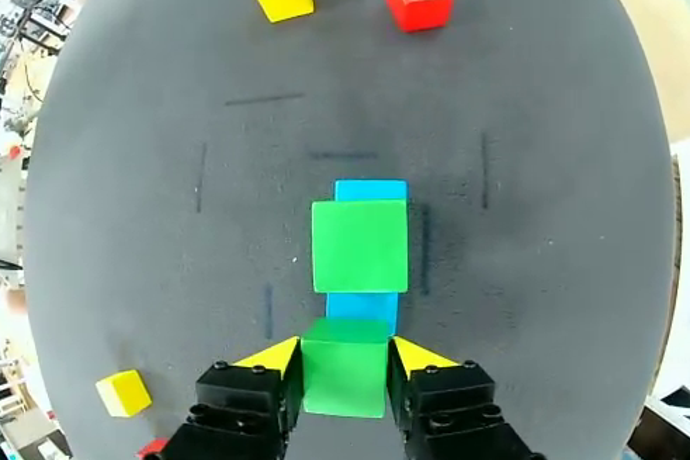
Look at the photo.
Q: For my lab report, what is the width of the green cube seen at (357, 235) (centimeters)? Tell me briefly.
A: 3.0cm or so.
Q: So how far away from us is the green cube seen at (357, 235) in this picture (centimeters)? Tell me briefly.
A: Roughly 9.2cm.
